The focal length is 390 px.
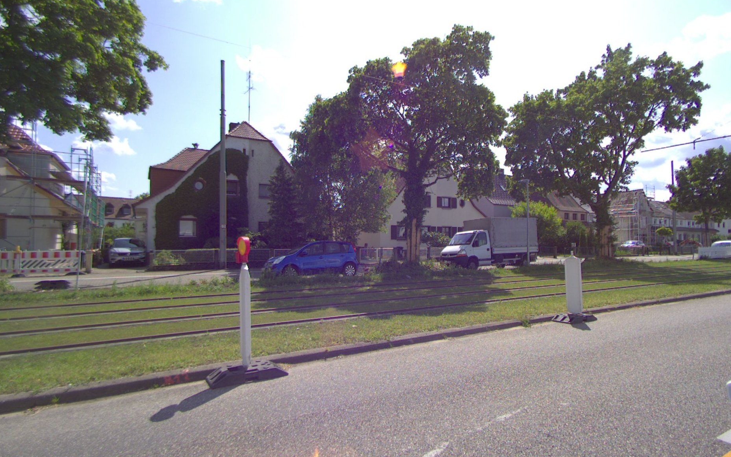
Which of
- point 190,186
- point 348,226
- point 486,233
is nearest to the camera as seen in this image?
point 486,233

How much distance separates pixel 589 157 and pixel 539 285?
17080 mm

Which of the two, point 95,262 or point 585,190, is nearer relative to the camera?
point 95,262

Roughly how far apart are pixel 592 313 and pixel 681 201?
36744mm

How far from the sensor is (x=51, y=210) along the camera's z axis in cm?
2344

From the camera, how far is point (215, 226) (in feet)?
81.7

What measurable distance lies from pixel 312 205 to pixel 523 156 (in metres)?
16.5

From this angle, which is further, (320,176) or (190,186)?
(190,186)

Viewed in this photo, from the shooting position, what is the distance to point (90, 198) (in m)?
26.7

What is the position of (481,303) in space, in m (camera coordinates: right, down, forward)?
(2.70, 1.68, 9.07)

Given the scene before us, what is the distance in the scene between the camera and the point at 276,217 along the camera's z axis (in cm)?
2434

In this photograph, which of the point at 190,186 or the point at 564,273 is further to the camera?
the point at 190,186

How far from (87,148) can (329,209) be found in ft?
46.6

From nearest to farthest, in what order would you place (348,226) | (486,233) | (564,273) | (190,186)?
1. (564,273)
2. (486,233)
3. (190,186)
4. (348,226)

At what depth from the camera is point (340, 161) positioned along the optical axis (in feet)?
67.6

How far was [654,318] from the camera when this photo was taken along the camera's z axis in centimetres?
732

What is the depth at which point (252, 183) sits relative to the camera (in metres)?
28.2

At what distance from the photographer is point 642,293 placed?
10167 mm

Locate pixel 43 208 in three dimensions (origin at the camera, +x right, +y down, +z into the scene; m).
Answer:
(-18.28, -1.10, 22.21)

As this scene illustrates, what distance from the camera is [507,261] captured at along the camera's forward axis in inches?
908

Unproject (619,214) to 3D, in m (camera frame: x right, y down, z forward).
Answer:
(41.26, -2.20, 62.99)

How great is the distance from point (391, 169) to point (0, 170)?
68.2ft

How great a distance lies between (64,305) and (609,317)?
11.7 m
